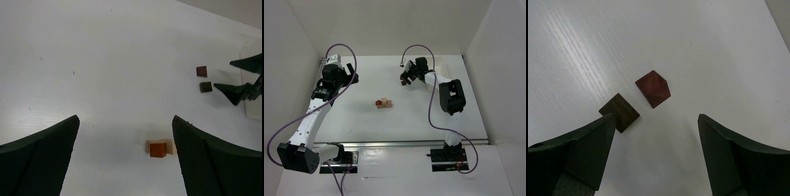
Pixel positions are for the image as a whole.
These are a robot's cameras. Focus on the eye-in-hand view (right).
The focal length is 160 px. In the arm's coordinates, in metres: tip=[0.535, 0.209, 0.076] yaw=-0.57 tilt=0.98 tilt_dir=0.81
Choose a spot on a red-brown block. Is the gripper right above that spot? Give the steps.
Red-brown block: at (653, 88)
Spot straight below the gripper: (646, 115)
Error right in the image ≈ 0.005 m
Error up in the image ≈ 0.032 m
Image right, in the arm's axes = (cos(yaw), sin(yaw)) = (cos(-0.57), sin(-0.57)) = (0.842, -0.540)
Image up, in the arm's axes = (-sin(yaw), cos(yaw)) = (0.540, 0.842)
Move = error right · image right + error up · image up = 0.005 · (0.842, -0.540) + 0.032 · (0.540, 0.842) = (0.021, 0.024) m
Target = tip + move = (0.535, 0.209) + (0.021, 0.024) = (0.556, 0.233) m
Length of the move = √(0.021² + 0.024²) = 0.032 m
Lined up (within 0.02 m)? 0.032 ≥ 0.02, so no
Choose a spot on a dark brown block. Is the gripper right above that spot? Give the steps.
Dark brown block: at (619, 113)
Spot straight below the gripper: (646, 115)
Error right in the image ≈ -0.033 m
Error up in the image ≈ 0.004 m
Image right, in the arm's axes = (cos(yaw), sin(yaw)) = (cos(-0.57), sin(-0.57)) = (0.842, -0.540)
Image up, in the arm's axes = (-sin(yaw), cos(yaw)) = (0.540, 0.842)
Move = error right · image right + error up · image up = -0.033 · (0.842, -0.540) + 0.004 · (0.540, 0.842) = (-0.026, 0.021) m
Target = tip + move = (0.535, 0.209) + (-0.026, 0.021) = (0.509, 0.230) m
Length of the move = √((-0.026)² + 0.021²) = 0.033 m
Lined up (within 0.02 m)? 0.033 ≥ 0.02, so no
